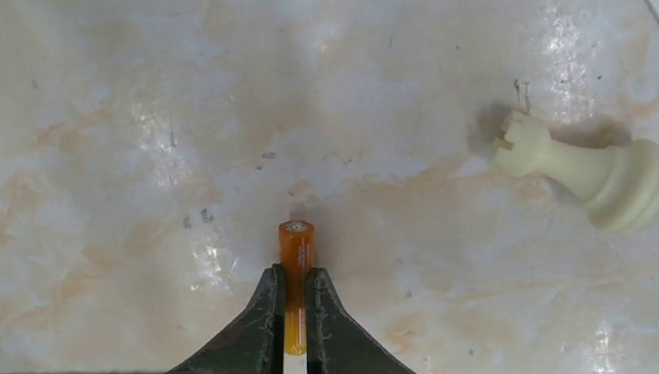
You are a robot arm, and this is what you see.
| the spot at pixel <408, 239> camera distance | 5.8 inches |
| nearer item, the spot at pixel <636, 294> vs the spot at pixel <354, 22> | the spot at pixel <354, 22> |
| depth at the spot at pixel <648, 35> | 4.8 inches |
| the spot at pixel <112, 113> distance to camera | 5.5 inches |
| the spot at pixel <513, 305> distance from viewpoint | 6.0 inches |
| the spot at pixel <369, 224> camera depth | 5.7 inches |
